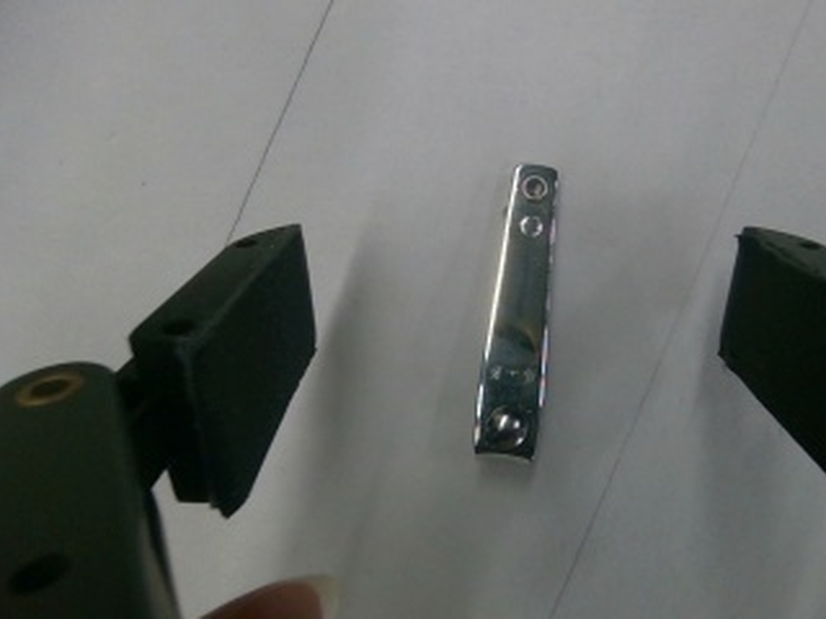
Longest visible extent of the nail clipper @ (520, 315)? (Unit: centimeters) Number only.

5.7

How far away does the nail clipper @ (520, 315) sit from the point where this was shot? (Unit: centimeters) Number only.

10.7

